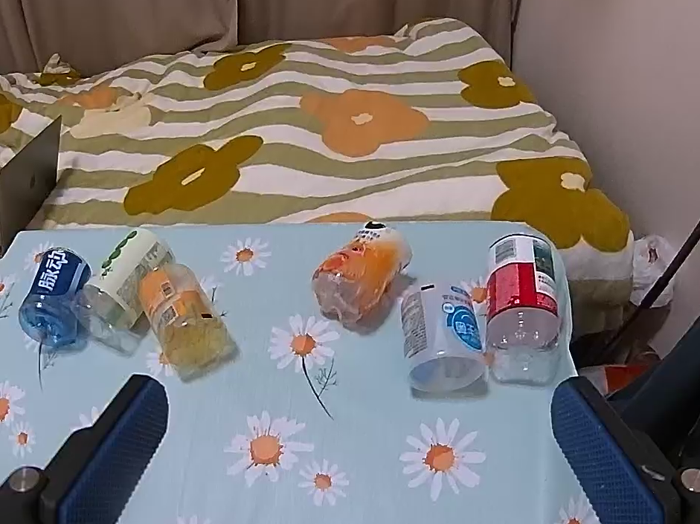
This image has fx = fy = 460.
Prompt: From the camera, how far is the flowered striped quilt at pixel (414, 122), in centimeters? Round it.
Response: About 101 centimeters

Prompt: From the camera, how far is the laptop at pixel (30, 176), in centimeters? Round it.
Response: About 80 centimeters

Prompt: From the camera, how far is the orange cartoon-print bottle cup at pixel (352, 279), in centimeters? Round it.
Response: About 38 centimeters

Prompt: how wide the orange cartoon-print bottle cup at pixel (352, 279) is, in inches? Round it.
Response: About 2 inches

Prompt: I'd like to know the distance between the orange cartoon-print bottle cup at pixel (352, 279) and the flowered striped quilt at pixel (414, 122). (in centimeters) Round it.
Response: About 72 centimeters

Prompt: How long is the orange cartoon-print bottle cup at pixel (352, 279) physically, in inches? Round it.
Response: About 4 inches

